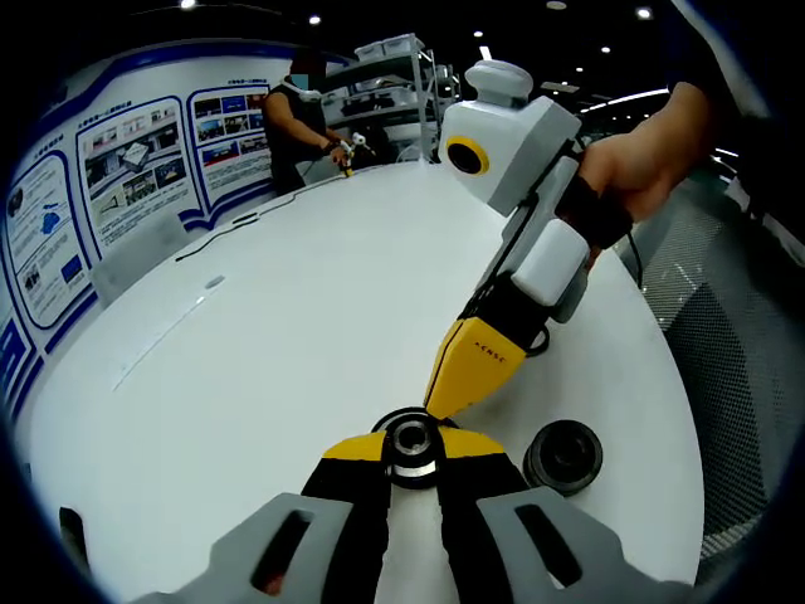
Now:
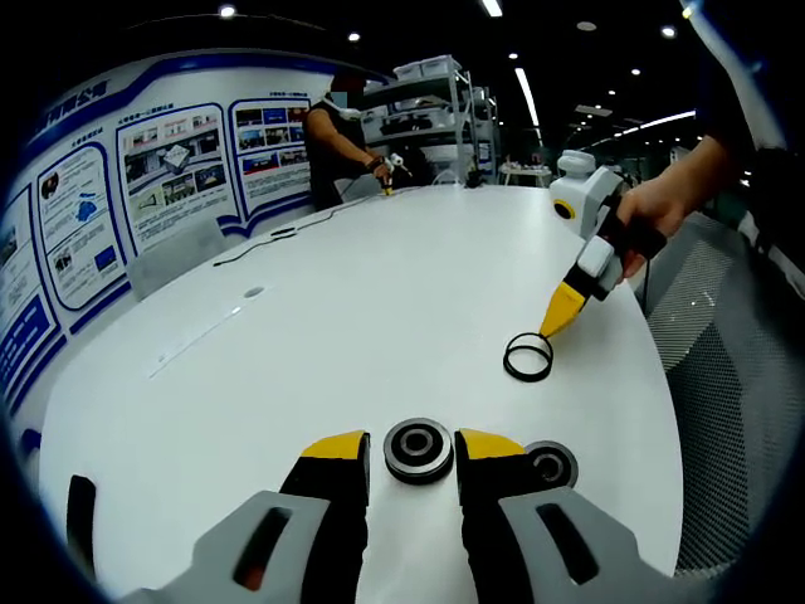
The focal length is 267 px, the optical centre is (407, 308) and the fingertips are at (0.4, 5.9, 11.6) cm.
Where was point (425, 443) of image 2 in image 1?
[419, 439]
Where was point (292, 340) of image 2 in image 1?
[256, 330]
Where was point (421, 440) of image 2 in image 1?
[414, 436]
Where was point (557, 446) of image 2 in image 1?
[576, 425]
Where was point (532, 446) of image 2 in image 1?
[548, 428]
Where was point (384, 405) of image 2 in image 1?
[364, 397]
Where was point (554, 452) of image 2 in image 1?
[574, 432]
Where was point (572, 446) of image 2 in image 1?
[587, 425]
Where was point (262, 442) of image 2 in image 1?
[238, 451]
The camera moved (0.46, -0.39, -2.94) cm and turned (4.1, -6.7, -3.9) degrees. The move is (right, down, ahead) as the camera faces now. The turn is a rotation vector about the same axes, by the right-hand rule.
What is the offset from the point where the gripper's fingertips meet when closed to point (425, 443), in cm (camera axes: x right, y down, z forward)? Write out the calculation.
Same point in image 1: (419, 439)
Lens distortion: small
With the camera's turn undone = (419, 439) rotated by (-4.1, 6.7, 3.9) degrees = (442, 467)
Disparity in y = 467 − 443 = 24 px
Pixels from centre = 467 − 308 = 159 px
Depth = (focal length × move down − pixels from centre × move ahead) ÷ disparity = (267 × (-0.39) − 159 × (-2.94)) ÷ 24 = (-104.13 − (-467.46)) ÷ 24 = 363.33 ÷ 24 = 15.1 cm
Right of the camera ≈ 1.1 cm
Down from the camera ≈ 8.4 cm
Offset = (right, down, depth) − fingertips = (1.1, 8.4, 15.1) − (0.4, 5.9, 11.6) = (0.7, 2.5, 3.5) cm
Between the fingers? no
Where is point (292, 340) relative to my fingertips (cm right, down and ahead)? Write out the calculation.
Same point in image 1: (256, 330)
Lens distortion: too large to triangulate
Estimated depth ≈ 28.8 cm
Right of the camera ≈ -13.4 cm
Down from the camera ≈ 3.6 cm
Offset = (right, down, depth) − fingertips = (-13.4, 3.6, 28.8) − (0.4, 5.9, 11.6) = (-13.8, -2.3, 17.2) cm
Between the fingers? no
